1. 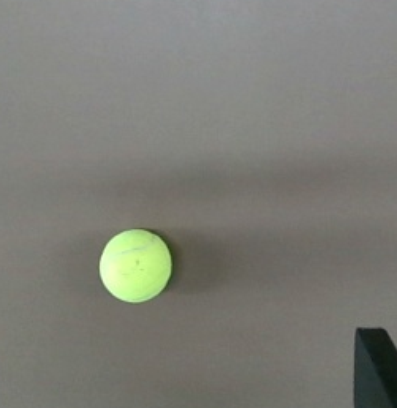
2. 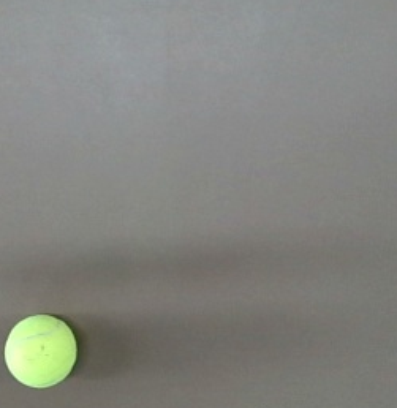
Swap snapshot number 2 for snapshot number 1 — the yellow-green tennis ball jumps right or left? Right
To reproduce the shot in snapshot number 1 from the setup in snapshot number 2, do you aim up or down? Down
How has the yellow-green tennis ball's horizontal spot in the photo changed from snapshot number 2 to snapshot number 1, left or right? Right
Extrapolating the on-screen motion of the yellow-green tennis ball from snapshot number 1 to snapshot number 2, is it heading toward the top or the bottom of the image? The bottom
